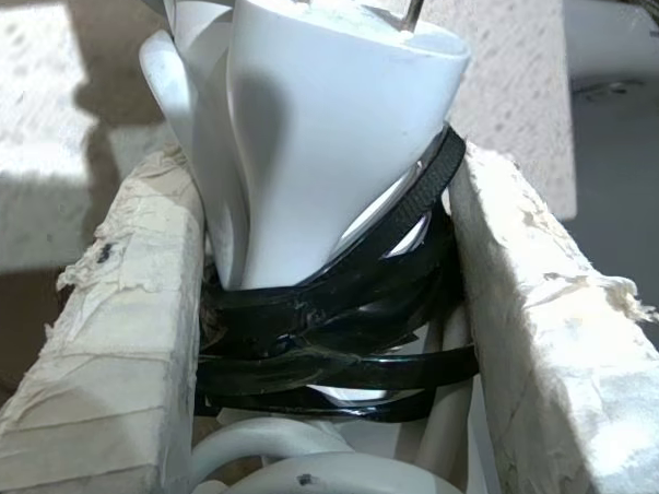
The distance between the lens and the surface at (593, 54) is sixty-eight centimetres.
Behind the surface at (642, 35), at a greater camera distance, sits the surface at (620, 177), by thirty-three centimetres.
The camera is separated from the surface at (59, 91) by nineteen centimetres.
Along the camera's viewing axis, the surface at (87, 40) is nineteen centimetres out.
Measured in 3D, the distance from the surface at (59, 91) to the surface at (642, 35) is sixty-eight centimetres.
